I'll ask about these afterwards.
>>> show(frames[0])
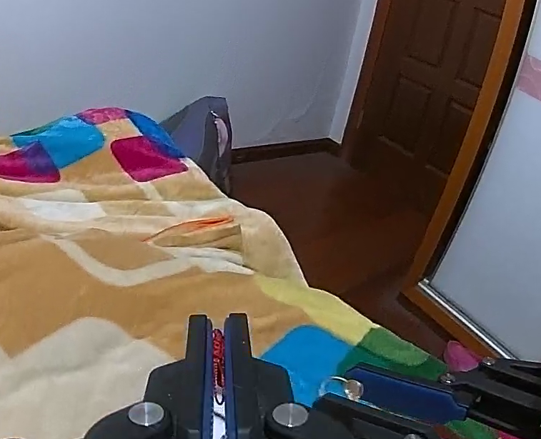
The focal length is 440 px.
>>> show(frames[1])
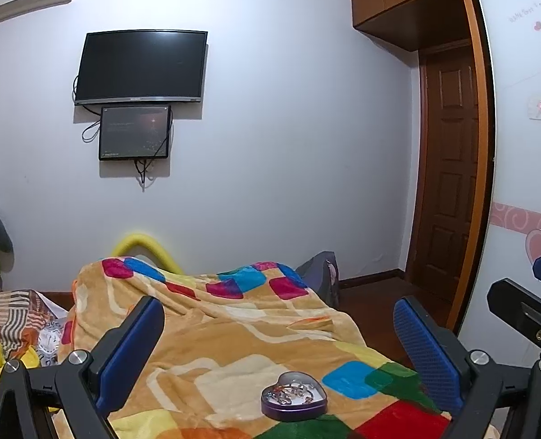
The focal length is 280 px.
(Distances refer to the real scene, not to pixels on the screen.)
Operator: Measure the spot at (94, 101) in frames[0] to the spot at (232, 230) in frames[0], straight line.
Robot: 1.08 m
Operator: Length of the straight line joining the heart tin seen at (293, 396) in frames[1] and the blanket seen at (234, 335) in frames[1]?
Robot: 0.20 m
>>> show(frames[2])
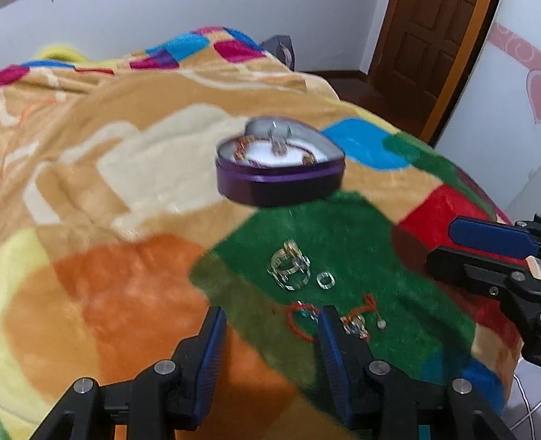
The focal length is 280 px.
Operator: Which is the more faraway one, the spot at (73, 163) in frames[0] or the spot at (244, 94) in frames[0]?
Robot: the spot at (244, 94) in frames[0]
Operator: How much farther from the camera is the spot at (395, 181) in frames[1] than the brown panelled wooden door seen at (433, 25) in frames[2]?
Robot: 0.80 m
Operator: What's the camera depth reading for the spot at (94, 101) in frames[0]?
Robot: 1.42 m
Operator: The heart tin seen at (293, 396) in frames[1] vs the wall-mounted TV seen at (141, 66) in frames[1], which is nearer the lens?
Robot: the heart tin
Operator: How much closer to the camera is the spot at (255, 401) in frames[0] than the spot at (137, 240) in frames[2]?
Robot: 0.09 m
